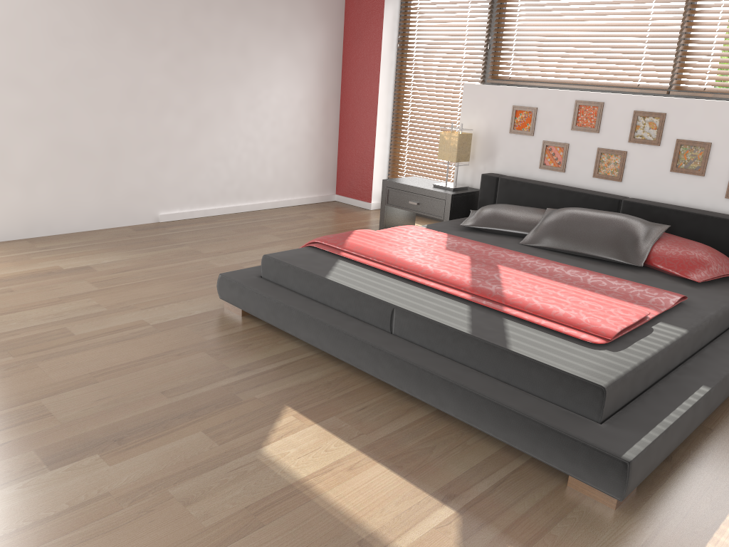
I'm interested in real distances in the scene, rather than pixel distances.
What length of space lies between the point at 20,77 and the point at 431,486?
3.73 meters

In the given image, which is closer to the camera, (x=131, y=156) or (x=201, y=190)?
(x=131, y=156)

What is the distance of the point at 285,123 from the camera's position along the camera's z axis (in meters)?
5.65

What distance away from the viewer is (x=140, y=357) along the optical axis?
272 centimetres

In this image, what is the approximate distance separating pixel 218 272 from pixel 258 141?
197cm

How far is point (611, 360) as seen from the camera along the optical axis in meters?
2.23

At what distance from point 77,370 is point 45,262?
5.23ft

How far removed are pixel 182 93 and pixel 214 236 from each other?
45.6 inches

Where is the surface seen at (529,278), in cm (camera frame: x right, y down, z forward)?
(77, 2, 294)

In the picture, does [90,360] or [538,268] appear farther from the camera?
[538,268]

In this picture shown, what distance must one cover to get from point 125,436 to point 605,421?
5.31 ft

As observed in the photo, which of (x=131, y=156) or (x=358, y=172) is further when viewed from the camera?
(x=358, y=172)

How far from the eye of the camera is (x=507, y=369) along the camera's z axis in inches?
89.4

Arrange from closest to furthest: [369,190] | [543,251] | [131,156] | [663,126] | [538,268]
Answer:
[538,268]
[543,251]
[663,126]
[131,156]
[369,190]

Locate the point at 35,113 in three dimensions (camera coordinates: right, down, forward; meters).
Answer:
(-2.18, -1.06, 4.19)

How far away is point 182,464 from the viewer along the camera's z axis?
2010mm

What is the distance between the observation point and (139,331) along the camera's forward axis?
2.97 m

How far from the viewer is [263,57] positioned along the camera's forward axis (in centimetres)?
531

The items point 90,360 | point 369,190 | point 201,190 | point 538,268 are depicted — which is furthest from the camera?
point 369,190

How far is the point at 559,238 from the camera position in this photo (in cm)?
363

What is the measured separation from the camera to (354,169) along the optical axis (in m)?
6.06

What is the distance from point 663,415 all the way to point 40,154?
4056 millimetres

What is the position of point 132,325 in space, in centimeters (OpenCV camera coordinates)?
(-112, 25, 303)
